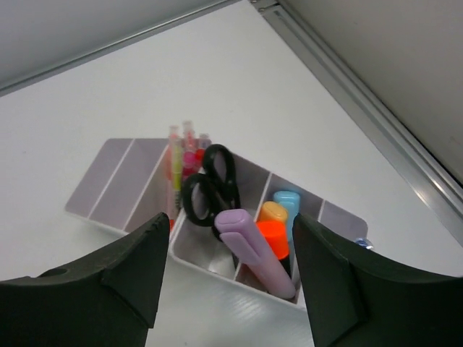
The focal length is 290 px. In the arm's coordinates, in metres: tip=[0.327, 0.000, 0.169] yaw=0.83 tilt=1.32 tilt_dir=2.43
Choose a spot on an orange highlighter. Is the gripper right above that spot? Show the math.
Orange highlighter: pixel (272, 229)
Going straight down, the gripper lands at: (235, 232)
Offset right in the picture ≈ 0.023 m
Offset up in the picture ≈ 0.012 m
Picture right, in the arm's axes = (cos(yaw), sin(yaw)) = (cos(0.83), sin(0.83)) = (0.675, 0.738)
Picture up, in the arm's axes = (-sin(yaw), cos(yaw)) = (-0.738, 0.675)
Move = offset right × picture right + offset up × picture up = 0.023 × (0.675, 0.738) + 0.012 × (-0.738, 0.675) = (0.007, 0.025) m
Goal = tip + move = (0.327, 0.000) + (0.007, 0.025) = (0.334, 0.025) m
Distance to move = √(0.007² + 0.025²) = 0.026 m
Lined up (within 0.02 m)? 0.026 ≥ 0.02, so no
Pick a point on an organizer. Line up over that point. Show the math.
Organizer: pixel (121, 191)
Going straight down, the gripper lands at: (235, 232)
Offset right in the picture ≈ -0.116 m
Offset up in the picture ≈ 0.063 m
Picture right, in the arm's axes = (cos(yaw), sin(yaw)) = (cos(0.83), sin(0.83)) = (0.675, 0.738)
Picture up, in the arm's axes = (-sin(yaw), cos(yaw)) = (-0.738, 0.675)
Move = offset right × picture right + offset up × picture up = -0.116 × (0.675, 0.738) + 0.063 × (-0.738, 0.675) = (-0.125, -0.043) m
Goal = tip + move = (0.327, 0.000) + (-0.125, -0.043) = (0.202, -0.043) m
Distance to move = √((-0.125)² + (-0.043)²) = 0.132 m
Lined up to begin with (within 0.02 m)? 0.132 ≥ 0.02, so no
